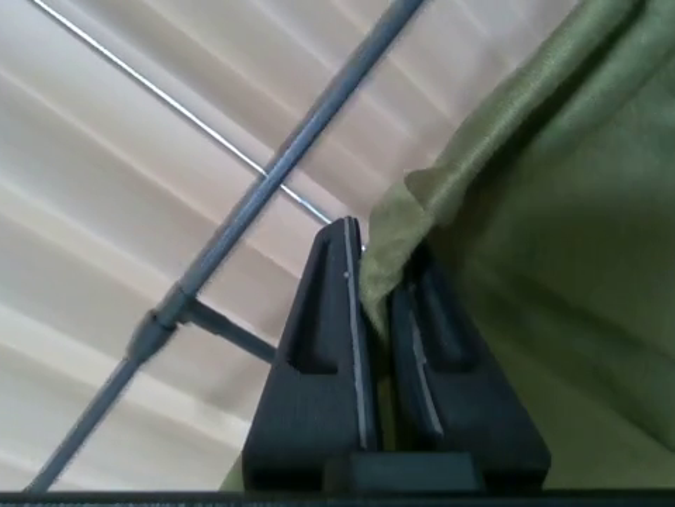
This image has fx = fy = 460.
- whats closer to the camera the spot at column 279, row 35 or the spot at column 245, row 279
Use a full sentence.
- Comparing the spot at column 279, row 35 with the spot at column 245, row 279, the nearer to the camera is the spot at column 279, row 35.
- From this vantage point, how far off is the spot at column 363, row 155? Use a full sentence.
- Seen from the camera, the spot at column 363, row 155 lies at a depth of 62.0 centimeters.
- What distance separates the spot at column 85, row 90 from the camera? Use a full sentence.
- The camera is separated from the spot at column 85, row 90 by 49.3 centimeters.
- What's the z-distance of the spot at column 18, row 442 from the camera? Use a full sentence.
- Seen from the camera, the spot at column 18, row 442 lies at a depth of 65.3 centimeters.
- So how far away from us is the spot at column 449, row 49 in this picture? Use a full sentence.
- The spot at column 449, row 49 is at a depth of 59.9 centimeters.
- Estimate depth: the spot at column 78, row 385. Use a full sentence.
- Looking through the camera, the spot at column 78, row 385 is about 63.9 centimeters away.
